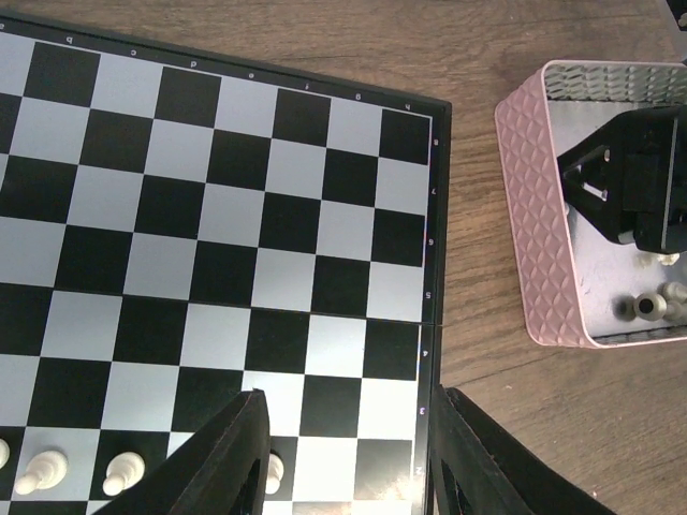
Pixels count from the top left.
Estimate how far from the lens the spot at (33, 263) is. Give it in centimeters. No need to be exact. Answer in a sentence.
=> From where the picture was taken, the spot at (33, 263) is about 20 centimeters away.
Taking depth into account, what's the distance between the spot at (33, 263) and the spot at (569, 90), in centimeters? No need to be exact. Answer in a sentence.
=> The spot at (33, 263) and the spot at (569, 90) are 34 centimeters apart.
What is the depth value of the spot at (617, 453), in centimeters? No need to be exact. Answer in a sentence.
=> The spot at (617, 453) is at a depth of 27 centimeters.
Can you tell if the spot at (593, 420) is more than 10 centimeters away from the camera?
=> Yes
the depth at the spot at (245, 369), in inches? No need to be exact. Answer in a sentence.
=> The spot at (245, 369) sits 8 inches from the camera.
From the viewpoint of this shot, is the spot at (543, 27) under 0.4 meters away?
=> Yes
